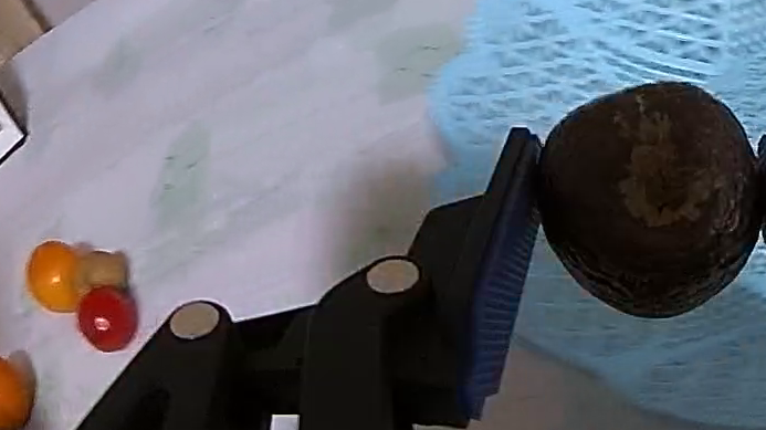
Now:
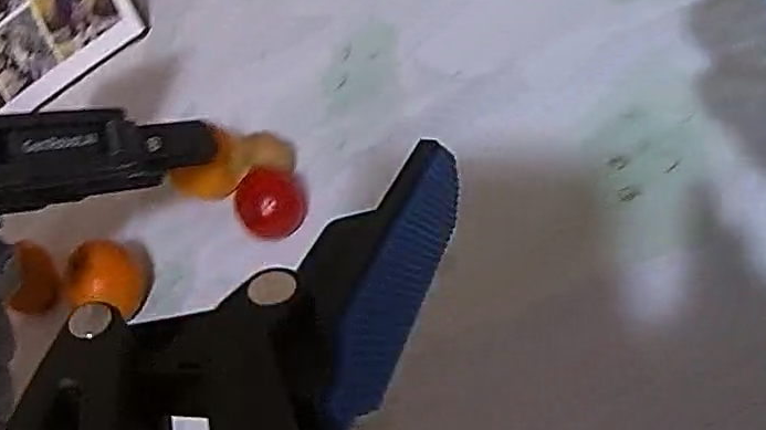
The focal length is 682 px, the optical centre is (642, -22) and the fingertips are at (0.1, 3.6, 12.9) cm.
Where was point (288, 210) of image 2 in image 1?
[119, 327]
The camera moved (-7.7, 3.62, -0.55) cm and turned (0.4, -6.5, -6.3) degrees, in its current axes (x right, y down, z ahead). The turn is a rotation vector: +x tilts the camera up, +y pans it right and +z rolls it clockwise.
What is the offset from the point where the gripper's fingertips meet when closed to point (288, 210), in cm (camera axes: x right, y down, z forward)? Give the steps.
Same point in image 1: (119, 327)
Lens distortion: too large to triangulate
Depth by eye ~ 22.4 cm
Right of the camera ~ -13.6 cm
Down from the camera ~ 8.9 cm
Offset = (right, down, depth) - fingertips = (-13.6, 8.9, 22.4) - (0.1, 3.6, 12.9) = (-13.7, 5.3, 9.5) cm
Between the fingers? no
